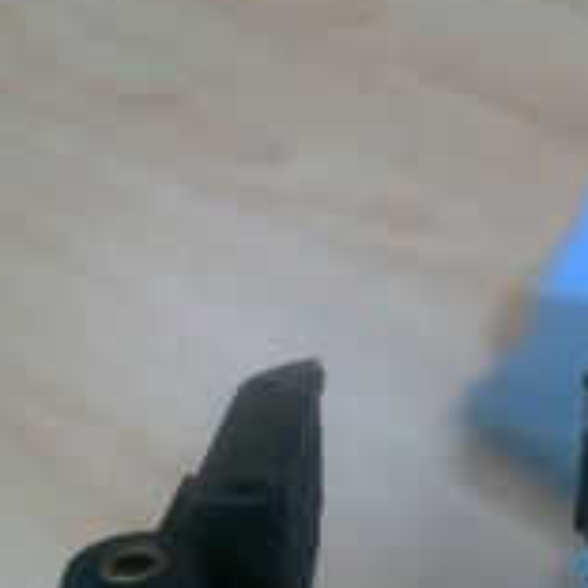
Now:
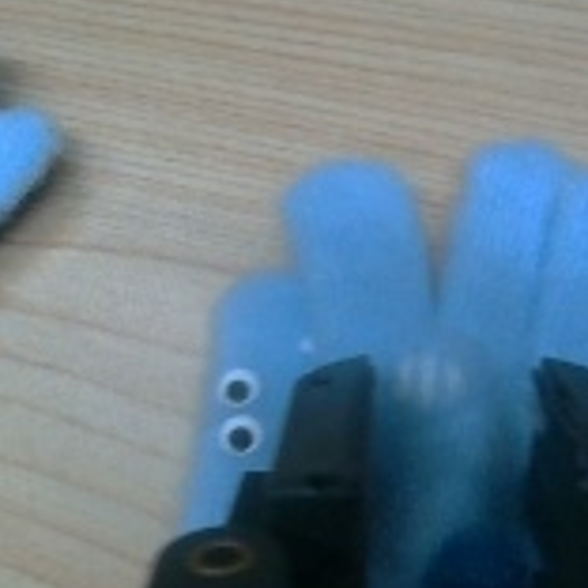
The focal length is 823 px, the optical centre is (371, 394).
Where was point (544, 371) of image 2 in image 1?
on the gripper
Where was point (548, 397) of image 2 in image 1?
on the gripper
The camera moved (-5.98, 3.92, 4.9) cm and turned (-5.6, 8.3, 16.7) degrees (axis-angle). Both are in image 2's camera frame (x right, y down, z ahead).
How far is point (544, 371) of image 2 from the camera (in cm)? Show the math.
Same point in image 1: it moves with the camera, so can't triangulate
Estimated depth ≈ 9.5 cm
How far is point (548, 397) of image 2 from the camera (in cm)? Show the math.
Same point in image 1: it moves with the camera, so can't triangulate
Estimated depth ≈ 9.1 cm
